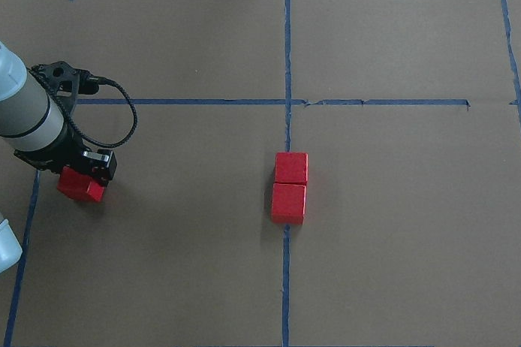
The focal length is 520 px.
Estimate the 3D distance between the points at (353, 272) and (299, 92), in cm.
31.7
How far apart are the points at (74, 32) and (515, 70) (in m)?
0.787
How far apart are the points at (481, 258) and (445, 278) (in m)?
0.065
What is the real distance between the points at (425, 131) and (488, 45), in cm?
20.9
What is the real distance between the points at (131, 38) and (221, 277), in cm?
45.9
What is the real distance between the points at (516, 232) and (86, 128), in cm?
71.5
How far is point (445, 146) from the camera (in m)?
0.869
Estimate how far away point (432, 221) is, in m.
0.824
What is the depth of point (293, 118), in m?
0.891
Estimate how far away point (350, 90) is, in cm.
90.4
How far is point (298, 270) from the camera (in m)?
0.795
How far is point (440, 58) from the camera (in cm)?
93.3
